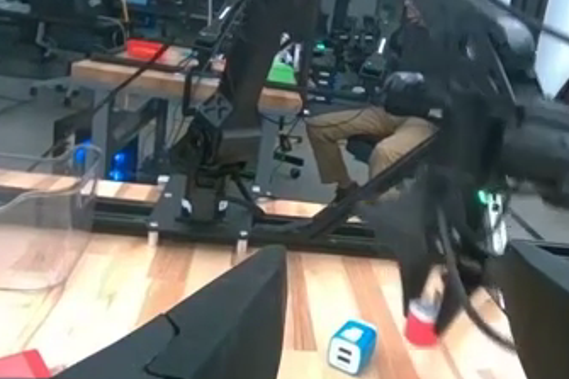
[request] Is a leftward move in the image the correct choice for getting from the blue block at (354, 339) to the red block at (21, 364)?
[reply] Yes.
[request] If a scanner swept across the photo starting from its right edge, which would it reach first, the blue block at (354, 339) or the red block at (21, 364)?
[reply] The blue block.
